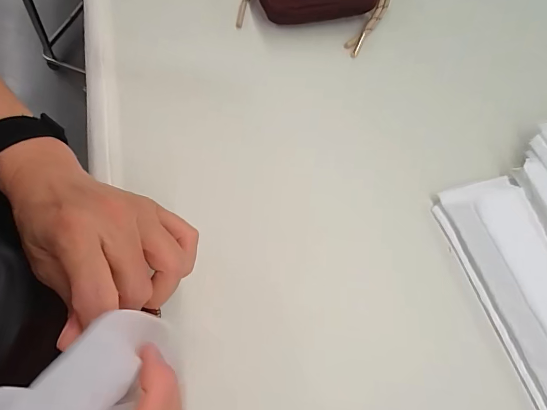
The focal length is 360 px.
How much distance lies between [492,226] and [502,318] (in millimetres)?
66

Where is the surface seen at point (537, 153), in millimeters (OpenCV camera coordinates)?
(210, -44, 323)

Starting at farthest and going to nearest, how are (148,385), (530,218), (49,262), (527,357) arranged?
(530,218) > (527,357) > (49,262) > (148,385)

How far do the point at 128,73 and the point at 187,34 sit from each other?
0.07 m

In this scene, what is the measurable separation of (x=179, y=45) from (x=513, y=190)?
32.2 centimetres

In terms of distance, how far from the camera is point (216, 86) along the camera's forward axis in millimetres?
355

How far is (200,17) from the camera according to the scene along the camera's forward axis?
0.36m

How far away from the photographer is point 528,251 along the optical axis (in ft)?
0.98

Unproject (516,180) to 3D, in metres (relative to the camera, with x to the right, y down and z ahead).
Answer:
(0.192, -0.022, 0.320)

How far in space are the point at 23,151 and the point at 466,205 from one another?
32.8 centimetres

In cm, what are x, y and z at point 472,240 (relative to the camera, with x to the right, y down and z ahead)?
(14.7, 2.6, 30.0)

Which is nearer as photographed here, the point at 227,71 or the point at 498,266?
the point at 498,266

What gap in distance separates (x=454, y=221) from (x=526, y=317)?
7.8 cm

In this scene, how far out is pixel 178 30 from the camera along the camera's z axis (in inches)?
13.81

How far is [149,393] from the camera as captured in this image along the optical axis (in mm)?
160

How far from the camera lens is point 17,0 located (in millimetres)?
2070

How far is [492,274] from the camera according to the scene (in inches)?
11.57

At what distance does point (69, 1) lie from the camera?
1351 millimetres

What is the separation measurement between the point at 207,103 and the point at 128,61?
0.280ft

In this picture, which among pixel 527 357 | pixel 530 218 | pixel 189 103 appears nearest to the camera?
pixel 527 357

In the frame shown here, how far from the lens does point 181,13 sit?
360 mm
